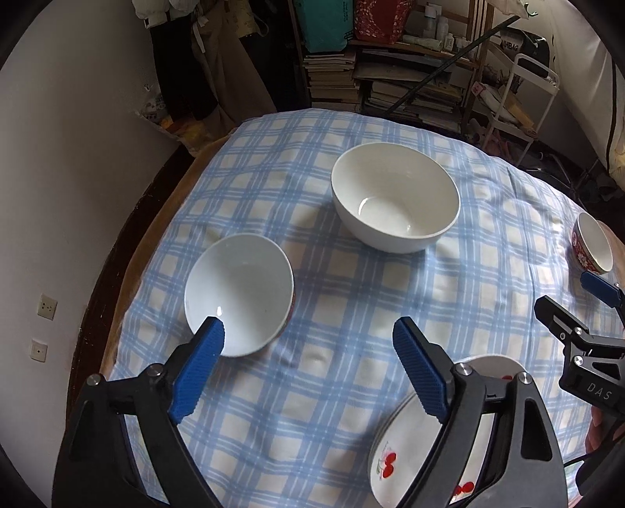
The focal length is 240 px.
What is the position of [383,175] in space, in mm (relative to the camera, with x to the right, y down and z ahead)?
(87, -93, 263)

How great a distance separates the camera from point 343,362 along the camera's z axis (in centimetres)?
20.9

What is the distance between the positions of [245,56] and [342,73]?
36.7cm

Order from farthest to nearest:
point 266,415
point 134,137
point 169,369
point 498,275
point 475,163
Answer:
1. point 134,137
2. point 475,163
3. point 498,275
4. point 266,415
5. point 169,369

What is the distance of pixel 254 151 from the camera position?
371 millimetres

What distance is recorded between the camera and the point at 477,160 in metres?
0.298

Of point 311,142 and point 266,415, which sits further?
point 311,142

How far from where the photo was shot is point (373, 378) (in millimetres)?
202

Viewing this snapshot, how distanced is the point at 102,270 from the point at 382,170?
1099mm

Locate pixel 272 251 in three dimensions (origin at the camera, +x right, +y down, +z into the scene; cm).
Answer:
(-3.4, -0.2, 21.8)

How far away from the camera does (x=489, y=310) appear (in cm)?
20.5

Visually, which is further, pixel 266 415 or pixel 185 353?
pixel 266 415

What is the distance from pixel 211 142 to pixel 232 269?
89.4 centimetres

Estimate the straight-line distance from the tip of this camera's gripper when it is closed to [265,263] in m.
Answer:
0.111

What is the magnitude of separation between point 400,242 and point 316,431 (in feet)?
0.636

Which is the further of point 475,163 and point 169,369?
point 475,163

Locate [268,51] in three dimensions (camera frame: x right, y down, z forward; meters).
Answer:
(-0.163, -0.818, 0.708)

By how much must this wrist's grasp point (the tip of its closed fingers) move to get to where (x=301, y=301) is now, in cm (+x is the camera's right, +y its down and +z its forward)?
(-0.7, 1.2, 10.8)

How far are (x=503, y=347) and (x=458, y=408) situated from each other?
0.747ft

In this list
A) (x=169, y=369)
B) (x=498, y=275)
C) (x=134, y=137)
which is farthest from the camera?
(x=134, y=137)

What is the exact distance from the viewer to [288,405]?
7.75 inches

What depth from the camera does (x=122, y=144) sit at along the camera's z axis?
0.687m

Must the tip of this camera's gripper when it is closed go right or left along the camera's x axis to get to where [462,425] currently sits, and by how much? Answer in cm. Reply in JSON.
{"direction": "right", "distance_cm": 4.3}

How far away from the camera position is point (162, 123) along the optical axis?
71.7 centimetres

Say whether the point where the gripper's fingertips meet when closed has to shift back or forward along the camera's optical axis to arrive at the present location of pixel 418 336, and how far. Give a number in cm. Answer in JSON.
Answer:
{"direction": "back", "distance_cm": 4.2}

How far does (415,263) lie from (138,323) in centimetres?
36.1

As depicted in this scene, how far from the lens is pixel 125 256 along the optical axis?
2.763ft
